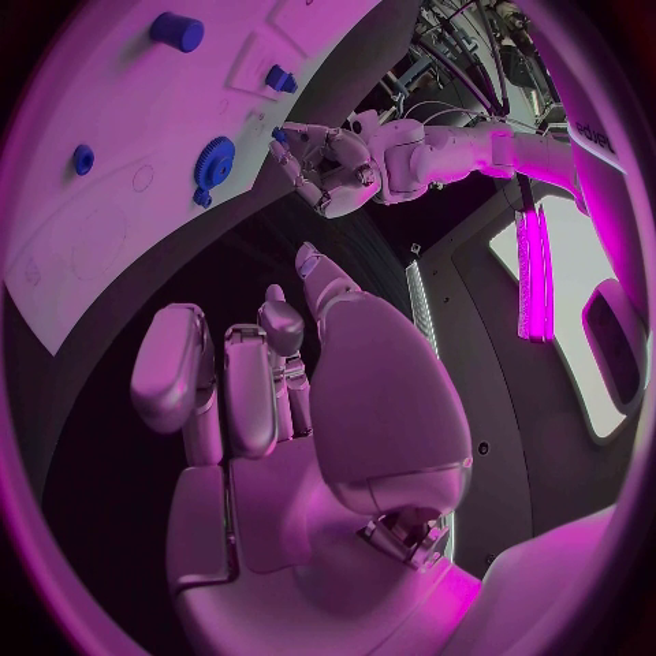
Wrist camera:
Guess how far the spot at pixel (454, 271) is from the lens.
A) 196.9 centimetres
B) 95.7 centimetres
A
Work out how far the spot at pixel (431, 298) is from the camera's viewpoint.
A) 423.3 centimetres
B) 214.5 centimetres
B
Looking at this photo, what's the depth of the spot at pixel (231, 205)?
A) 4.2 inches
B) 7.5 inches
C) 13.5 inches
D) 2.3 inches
C
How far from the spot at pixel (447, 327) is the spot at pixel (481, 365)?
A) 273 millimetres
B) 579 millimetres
B
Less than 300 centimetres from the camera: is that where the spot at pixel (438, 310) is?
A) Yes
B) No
A
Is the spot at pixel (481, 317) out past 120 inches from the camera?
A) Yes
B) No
B
